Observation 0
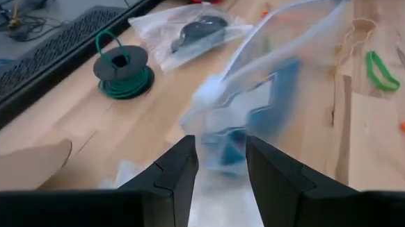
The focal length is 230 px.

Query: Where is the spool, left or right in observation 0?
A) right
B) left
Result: B)
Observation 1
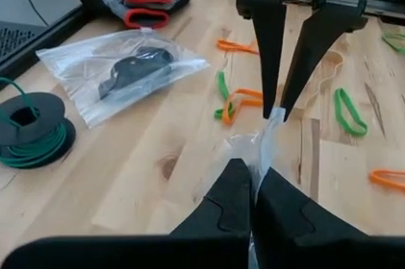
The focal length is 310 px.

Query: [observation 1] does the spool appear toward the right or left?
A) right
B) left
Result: B)
